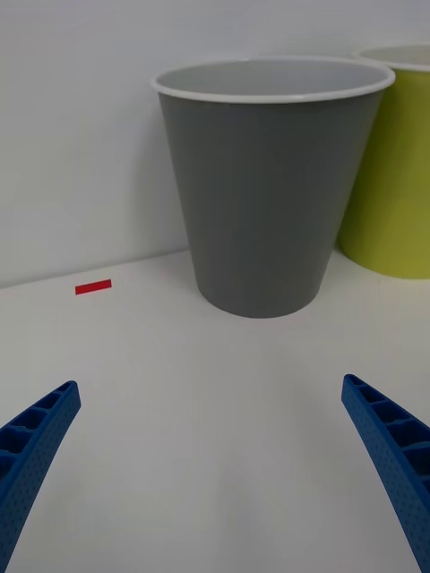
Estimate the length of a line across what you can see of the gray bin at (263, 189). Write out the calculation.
Real size ≈ 27.7 cm
Edges: (270, 58), (311, 300)
Size in pixels = sqrt((311 - 270)^2 + (300 - 58)^2) = 245 px
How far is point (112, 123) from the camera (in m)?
0.39
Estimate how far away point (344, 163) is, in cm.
29.3
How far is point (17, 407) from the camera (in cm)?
32.3
